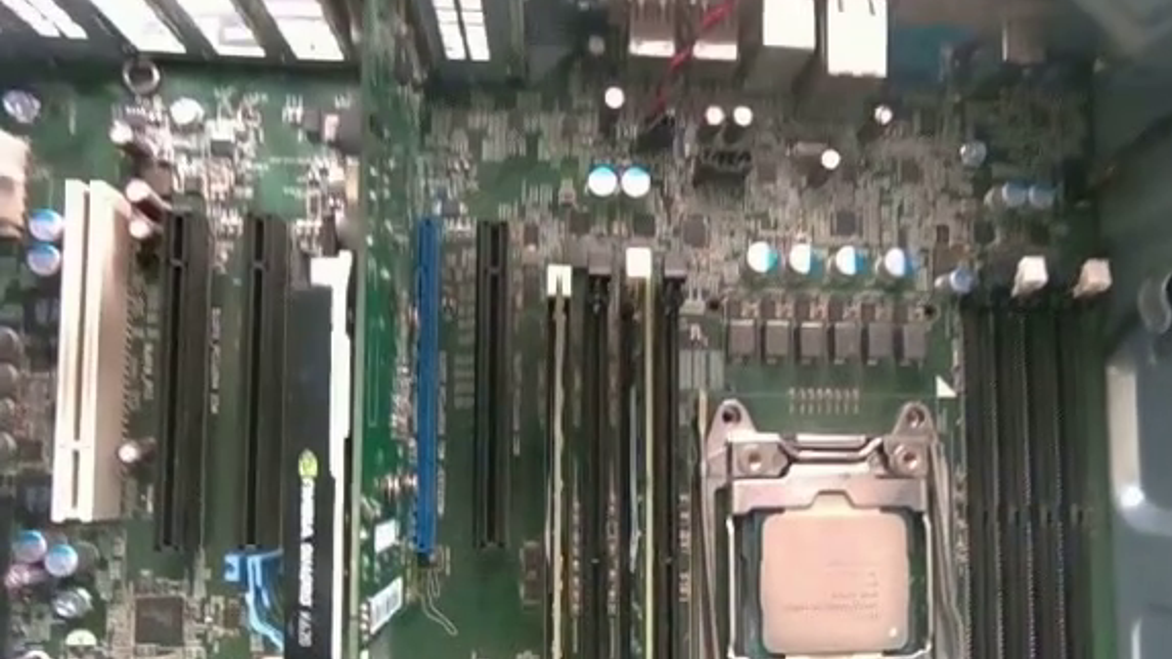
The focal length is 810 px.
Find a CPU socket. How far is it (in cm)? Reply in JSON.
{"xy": [825, 529], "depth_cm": 22.9}
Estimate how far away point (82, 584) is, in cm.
21.0
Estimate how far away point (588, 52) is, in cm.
23.3
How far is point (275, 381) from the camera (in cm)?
21.6
